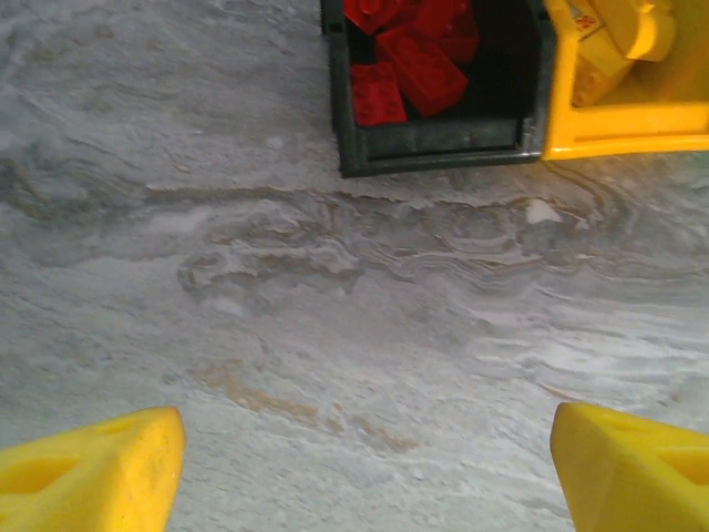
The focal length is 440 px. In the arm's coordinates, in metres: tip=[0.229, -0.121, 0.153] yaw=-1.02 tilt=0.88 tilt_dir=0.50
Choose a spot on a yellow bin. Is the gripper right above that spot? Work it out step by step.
Yellow bin: at (656, 111)
Spot straight below the gripper: (349, 451)
Error right in the picture ≈ 0.176 m
Error up in the picture ≈ 0.182 m
Picture right, in the arm's axes = (cos(yaw), sin(yaw)) = (cos(-1.02), sin(-1.02)) = (0.523, -0.852)
Picture up, in the arm's axes = (-sin(yaw), cos(yaw)) = (0.852, 0.523)
Move = error right * picture right + error up * picture up = 0.176 * (0.523, -0.852) + 0.182 * (0.852, 0.523) = (0.247, -0.055) m
Goal = tip + move = (0.229, -0.121) + (0.247, -0.055) = (0.476, -0.176) m
Length of the move = sqrt(0.247^2 + (-0.055)^2) = 0.253 m
Lined up (within 0.02 m)? 0.253 >= 0.02, so no
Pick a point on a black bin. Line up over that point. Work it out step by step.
Black bin: at (495, 126)
Spot straight below the gripper: (349, 451)
Error right in the picture ≈ 0.080 m
Error up in the picture ≈ 0.169 m
Picture right, in the arm's axes = (cos(yaw), sin(yaw)) = (cos(-1.02), sin(-1.02)) = (0.523, -0.852)
Picture up, in the arm's axes = (-sin(yaw), cos(yaw)) = (0.852, 0.523)
Move = error right * picture right + error up * picture up = 0.080 * (0.523, -0.852) + 0.169 * (0.852, 0.523) = (0.186, 0.020) m
Goal = tip + move = (0.229, -0.121) + (0.186, 0.020) = (0.415, -0.101) m
Length of the move = sqrt(0.186^2 + 0.020^2) = 0.187 m
Lined up to begin with (within 0.02 m)? 0.187 >= 0.02, so no
